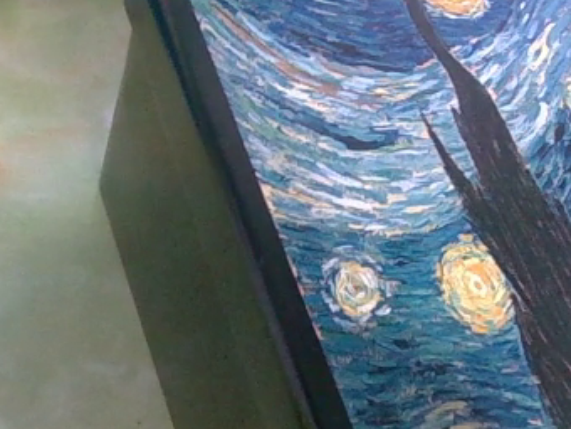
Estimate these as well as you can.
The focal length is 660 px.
Relative to the camera, point [135, 317] sits at a depth of 0.167 metres.
Looking through the camera, point [89, 251] is about 0.170 metres away.
The estimated depth of point [561, 95] from the camera is 0.124 metres.
